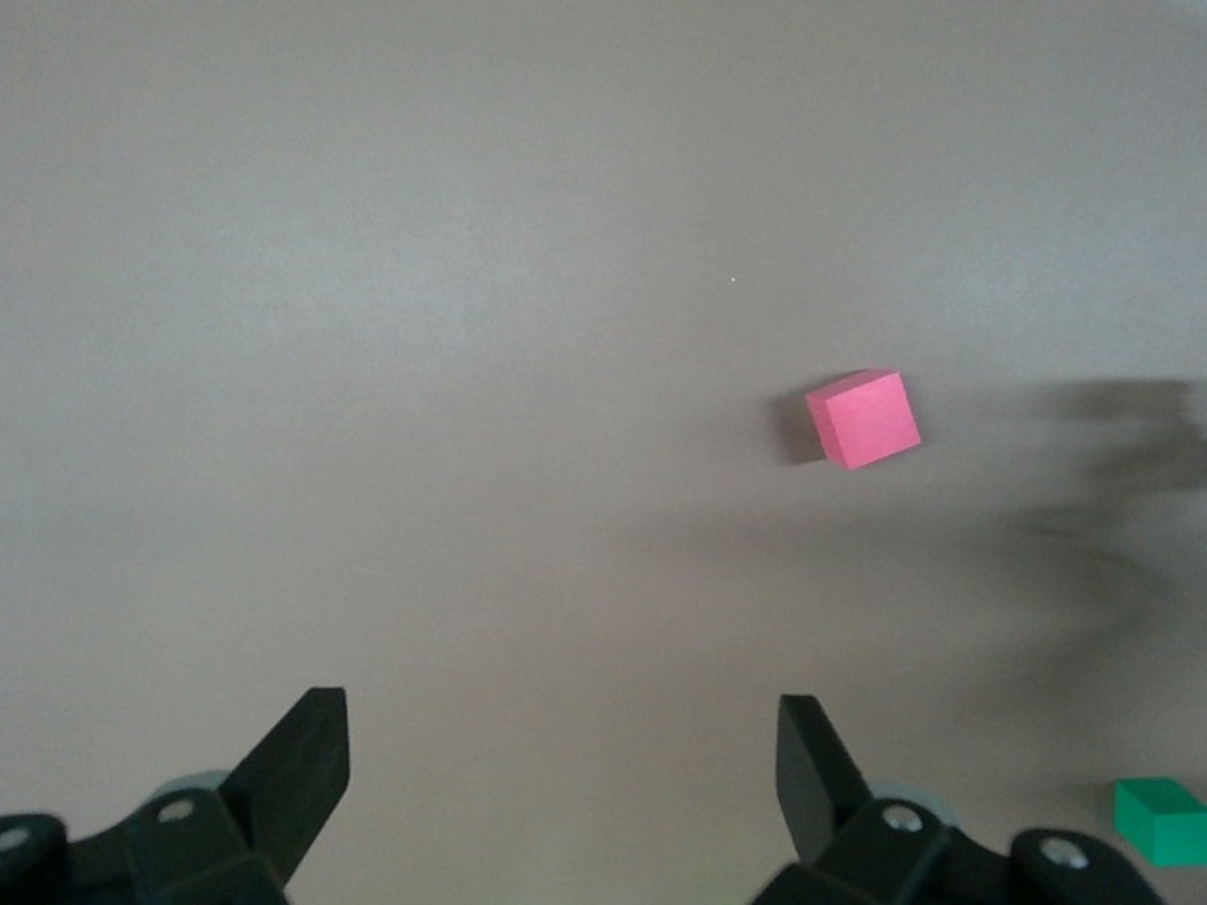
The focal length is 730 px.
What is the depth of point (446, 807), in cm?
68.4
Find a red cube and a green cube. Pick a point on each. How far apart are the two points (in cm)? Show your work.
Red cube: pixel (864, 423), depth ≈ 55.8 cm
Green cube: pixel (1158, 815), depth ≈ 62.1 cm
Difference across the image ≈ 43.1 cm
Depth difference = 62.1 − 55.8 = 6.3 cm
Distance = √(difference across the image² + depth difference²) = √(43.1² + 6.3²) = 43.6 cm
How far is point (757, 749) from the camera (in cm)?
66.8
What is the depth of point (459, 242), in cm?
59.9
